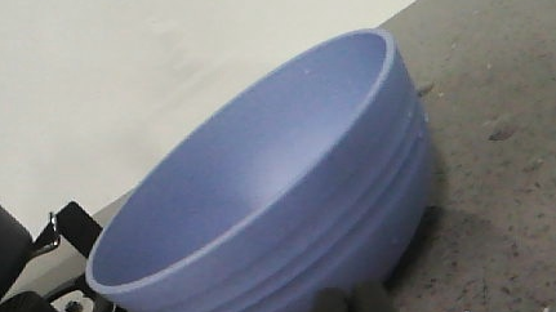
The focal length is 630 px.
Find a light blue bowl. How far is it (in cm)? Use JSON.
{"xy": [240, 196], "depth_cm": 32.1}
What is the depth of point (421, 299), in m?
0.228
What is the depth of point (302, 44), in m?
0.582
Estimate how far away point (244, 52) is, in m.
0.585
